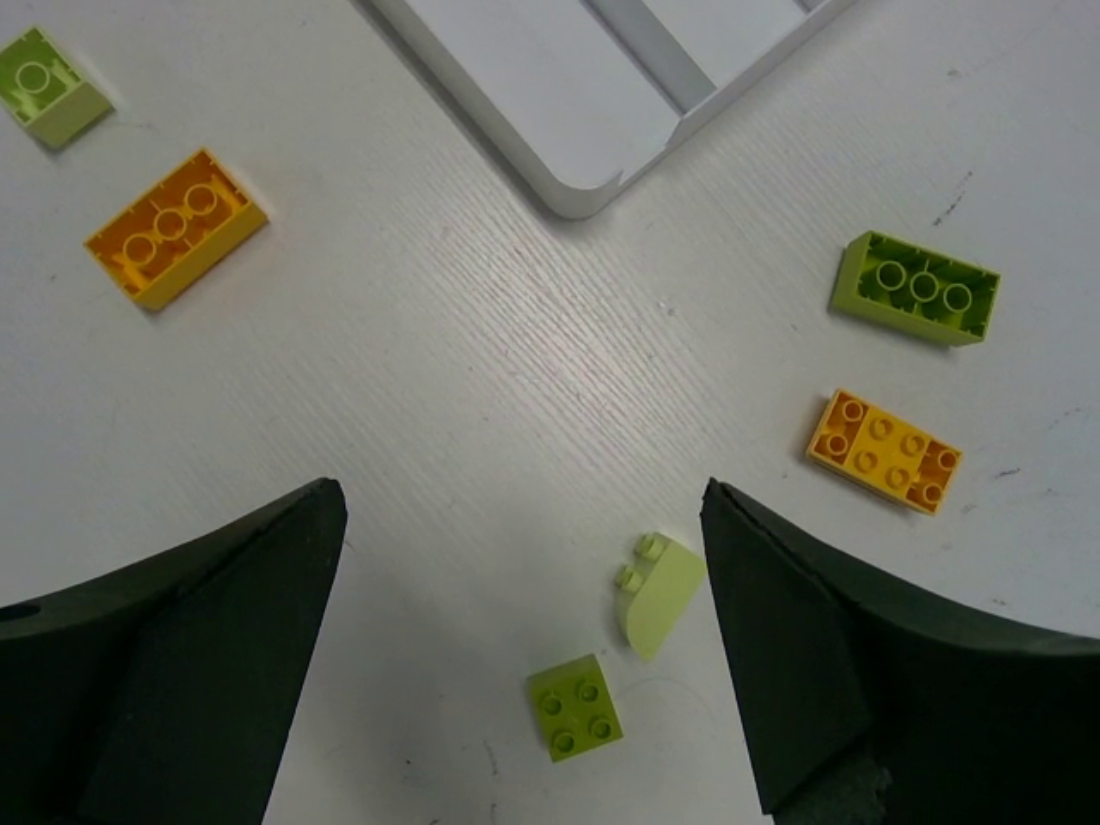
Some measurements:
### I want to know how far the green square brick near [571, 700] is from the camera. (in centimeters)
Maybe 27.7 cm.

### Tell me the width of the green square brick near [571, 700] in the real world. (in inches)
My estimate is 1.2 in.

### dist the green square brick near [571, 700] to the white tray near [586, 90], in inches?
I get 10.6 in.

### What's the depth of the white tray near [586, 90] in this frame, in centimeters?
Depth: 30.8 cm.

